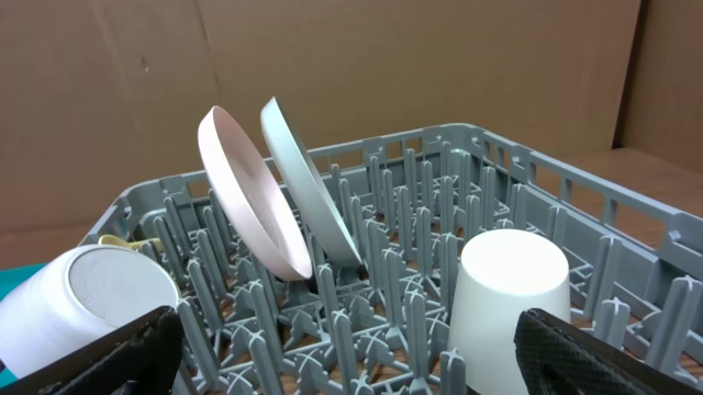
**Looking at this frame, how far are the fingertips from the grey rack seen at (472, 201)? Measure in centimetres.**
28.3

**Relative to my fingertips, how far to the side is the white cup seen at (513, 268)? Measure in centimetres. Use signs: + is right.**
9.2

**After going 19 centimetres forward, am I still short of the white cup seen at (513, 268)? True or false?**
False.

**whats the distance to the white plate seen at (297, 168) from the gripper fingers
Measure in centimetres.**
18.6

